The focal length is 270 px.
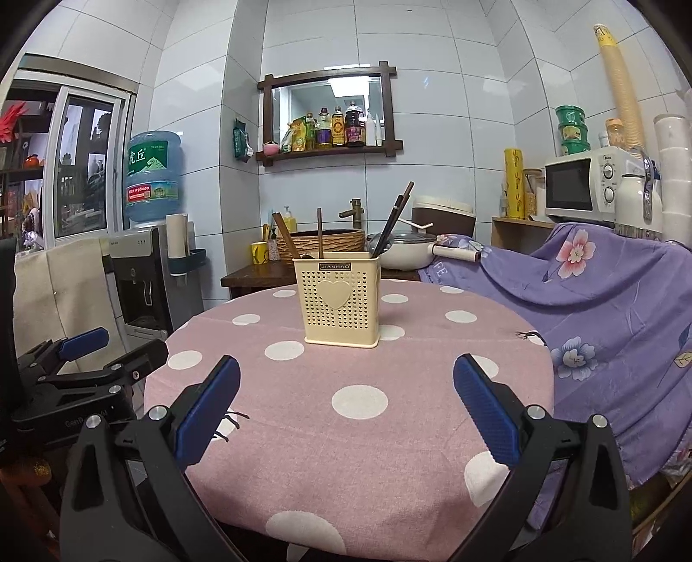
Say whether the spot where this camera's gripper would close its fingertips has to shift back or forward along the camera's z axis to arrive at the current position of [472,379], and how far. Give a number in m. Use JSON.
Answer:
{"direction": "back", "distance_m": 0.039}

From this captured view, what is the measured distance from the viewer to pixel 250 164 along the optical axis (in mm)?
1252

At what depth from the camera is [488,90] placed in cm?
108.4

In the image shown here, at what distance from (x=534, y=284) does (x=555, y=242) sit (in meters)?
0.178

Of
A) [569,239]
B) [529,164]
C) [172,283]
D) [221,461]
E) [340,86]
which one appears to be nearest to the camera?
[221,461]

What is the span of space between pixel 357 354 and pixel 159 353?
0.331 meters

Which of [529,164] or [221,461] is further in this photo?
[529,164]

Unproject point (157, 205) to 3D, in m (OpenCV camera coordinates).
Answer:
(-0.761, -0.298, 0.851)

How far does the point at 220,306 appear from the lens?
2.230ft

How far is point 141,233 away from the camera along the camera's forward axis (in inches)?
30.36

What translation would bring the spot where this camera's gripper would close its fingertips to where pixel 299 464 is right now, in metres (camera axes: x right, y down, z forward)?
(-0.046, 0.146, 0.082)

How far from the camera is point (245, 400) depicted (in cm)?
30.9

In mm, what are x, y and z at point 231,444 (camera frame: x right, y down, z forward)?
(-125, 182, 230)

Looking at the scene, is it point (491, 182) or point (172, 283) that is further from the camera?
point (491, 182)

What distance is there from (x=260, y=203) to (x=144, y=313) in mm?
853

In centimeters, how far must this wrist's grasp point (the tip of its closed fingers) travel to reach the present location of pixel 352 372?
26.7

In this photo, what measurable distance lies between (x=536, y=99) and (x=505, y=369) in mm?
1332

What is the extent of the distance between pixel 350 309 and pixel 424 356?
14.4cm

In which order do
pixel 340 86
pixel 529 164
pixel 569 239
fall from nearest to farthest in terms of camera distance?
pixel 569 239 → pixel 529 164 → pixel 340 86

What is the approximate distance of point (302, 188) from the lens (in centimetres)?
135.7

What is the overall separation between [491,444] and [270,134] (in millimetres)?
1554

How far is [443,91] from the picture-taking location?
1.132m

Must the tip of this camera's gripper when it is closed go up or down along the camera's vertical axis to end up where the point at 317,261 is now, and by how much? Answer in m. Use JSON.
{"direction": "up", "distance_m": 0.064}

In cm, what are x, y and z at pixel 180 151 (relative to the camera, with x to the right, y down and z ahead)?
(-77.5, -59.8, 96.3)

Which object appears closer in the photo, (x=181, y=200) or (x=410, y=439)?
(x=410, y=439)

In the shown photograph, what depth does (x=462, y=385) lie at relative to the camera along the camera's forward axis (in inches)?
3.87

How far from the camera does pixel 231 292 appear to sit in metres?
1.102
